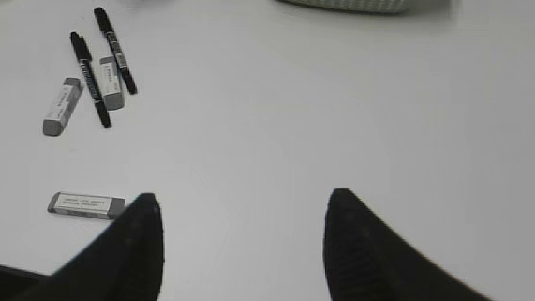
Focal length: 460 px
If you slide a sheet of paper up over the printed photo from its bottom edge, which of the pen at pixel (83, 55) or the eraser at pixel (100, 207) gets hidden first?
A) the pen B) the eraser
B
Which direction in the camera image, left or right, would you advise sending the gripper so it ends up farther from the pen at pixel (83, 55)?
A) left B) right
B
If you counted objects on each side of the photo's vertical midline, which side's count, right or left, would include the eraser at pixel (100, 207)?
A) right B) left
B
Which direction, left or right, do you sweep the pen at pixel (83, 55) to get it farther from the gripper, as the camera sees it?
A) right B) left
B
